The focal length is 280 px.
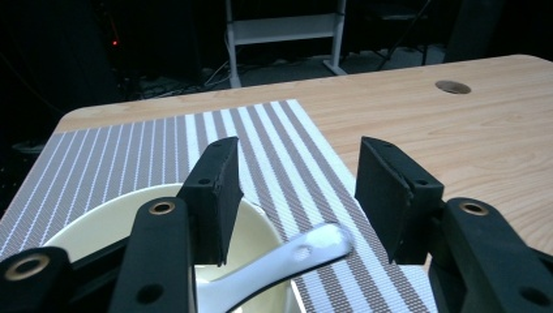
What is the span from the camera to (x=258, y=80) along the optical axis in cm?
197.5

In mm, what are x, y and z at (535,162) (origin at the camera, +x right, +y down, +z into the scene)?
(269, 6, 292)

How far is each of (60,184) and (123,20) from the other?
1.83 m

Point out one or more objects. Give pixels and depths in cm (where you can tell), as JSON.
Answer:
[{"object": "white spoon", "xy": [287, 257]}, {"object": "cream bowl", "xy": [118, 228], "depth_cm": 16.0}]

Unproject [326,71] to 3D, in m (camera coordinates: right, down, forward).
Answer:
(0.369, -0.631, 2.084)

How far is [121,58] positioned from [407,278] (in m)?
1.96

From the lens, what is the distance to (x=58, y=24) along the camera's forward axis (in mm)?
1213

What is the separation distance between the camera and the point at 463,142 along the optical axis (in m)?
0.32

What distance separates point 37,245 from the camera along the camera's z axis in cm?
21.7

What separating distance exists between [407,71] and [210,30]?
1.77 m

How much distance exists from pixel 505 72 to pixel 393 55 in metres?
2.01

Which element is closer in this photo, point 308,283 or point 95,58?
point 308,283

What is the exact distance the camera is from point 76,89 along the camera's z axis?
1366 mm

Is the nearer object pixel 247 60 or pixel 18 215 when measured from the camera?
pixel 18 215

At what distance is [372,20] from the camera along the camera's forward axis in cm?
172.2

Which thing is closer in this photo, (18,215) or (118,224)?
(118,224)

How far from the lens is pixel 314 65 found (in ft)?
7.09

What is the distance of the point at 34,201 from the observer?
0.830 ft
